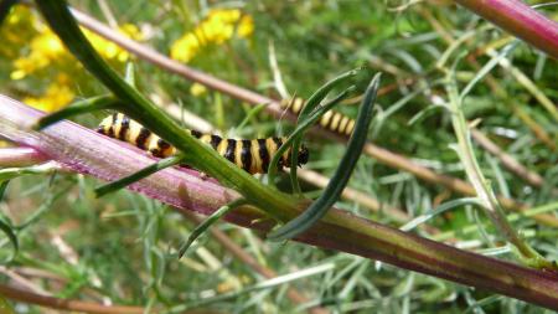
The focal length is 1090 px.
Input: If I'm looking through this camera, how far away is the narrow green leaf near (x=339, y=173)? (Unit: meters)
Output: roughly 0.118 m
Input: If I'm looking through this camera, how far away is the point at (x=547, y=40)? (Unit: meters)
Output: roughly 0.142 m
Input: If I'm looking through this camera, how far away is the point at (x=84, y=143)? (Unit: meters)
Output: roughly 0.129 m
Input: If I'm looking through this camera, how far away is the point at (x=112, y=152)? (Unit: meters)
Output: roughly 0.130 m
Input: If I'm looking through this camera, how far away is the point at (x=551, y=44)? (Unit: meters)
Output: roughly 0.143 m
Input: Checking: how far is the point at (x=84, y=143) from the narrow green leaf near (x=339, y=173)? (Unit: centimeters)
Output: roughly 3.2 cm
